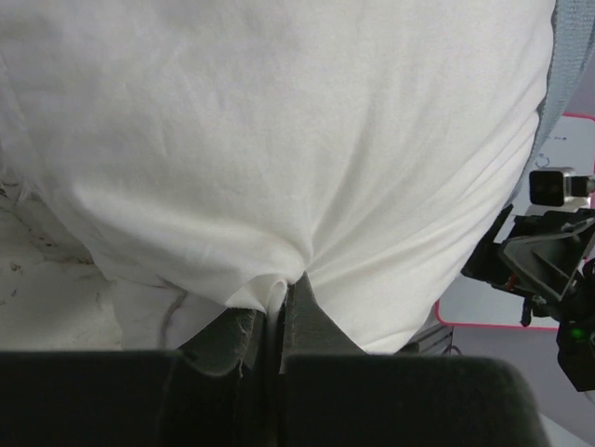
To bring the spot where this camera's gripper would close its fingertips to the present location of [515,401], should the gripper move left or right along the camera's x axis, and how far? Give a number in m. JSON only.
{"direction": "right", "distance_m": 0.023}

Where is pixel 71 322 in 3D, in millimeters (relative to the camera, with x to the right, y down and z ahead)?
(-143, 63, 252)

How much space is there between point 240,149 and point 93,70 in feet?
0.140

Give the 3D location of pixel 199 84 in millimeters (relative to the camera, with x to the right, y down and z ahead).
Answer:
(-27, -39, 112)

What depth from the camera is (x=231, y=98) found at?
0.115m

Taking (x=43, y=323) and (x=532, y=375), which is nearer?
(x=43, y=323)

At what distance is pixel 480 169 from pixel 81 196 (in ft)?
0.531

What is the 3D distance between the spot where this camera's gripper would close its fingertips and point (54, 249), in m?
0.167

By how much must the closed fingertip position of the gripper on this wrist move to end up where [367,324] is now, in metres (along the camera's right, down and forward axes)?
(0.035, 0.021, 0.017)

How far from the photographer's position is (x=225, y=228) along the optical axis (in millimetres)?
116

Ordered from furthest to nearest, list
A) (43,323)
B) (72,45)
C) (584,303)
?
(584,303) → (43,323) → (72,45)

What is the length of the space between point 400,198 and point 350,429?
0.135 metres

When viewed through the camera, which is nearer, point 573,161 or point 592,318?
point 592,318

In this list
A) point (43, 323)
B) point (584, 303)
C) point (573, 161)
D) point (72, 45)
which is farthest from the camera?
point (573, 161)

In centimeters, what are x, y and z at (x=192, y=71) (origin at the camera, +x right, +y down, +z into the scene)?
(-2.9, -4.2, 11.2)

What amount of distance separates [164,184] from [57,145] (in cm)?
3.0

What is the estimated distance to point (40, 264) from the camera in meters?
0.235

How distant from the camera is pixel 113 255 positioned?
123 mm

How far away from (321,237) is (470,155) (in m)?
0.083

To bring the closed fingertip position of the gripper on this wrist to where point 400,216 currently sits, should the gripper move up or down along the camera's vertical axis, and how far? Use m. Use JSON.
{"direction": "up", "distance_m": 0.023}

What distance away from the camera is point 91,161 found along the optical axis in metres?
0.108

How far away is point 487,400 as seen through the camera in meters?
0.031

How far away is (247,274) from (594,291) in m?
0.460

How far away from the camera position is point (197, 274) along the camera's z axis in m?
0.110

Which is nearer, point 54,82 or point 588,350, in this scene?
point 54,82

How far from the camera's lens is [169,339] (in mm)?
132

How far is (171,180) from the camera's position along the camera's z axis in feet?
0.364
